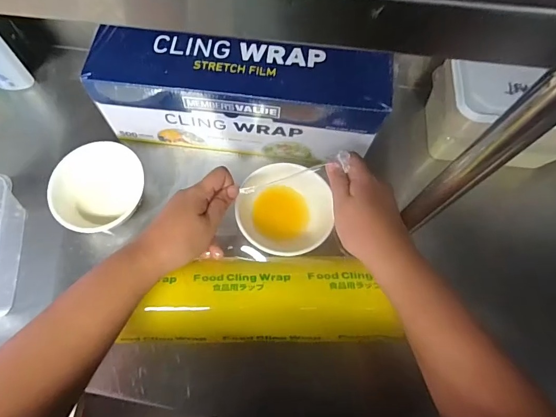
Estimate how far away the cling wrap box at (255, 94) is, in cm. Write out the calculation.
Edges: (81, 80), (391, 111)
Actual size ~ 38.9 cm
Apparent size = sqrt((391 - 81)**2 + (111 - 80)**2) = 312 px
Focal length ~ 400 px
Distance from the camera = focal length * actual size / apparent size = 400 * 38.9 / 312 = 49.9 cm
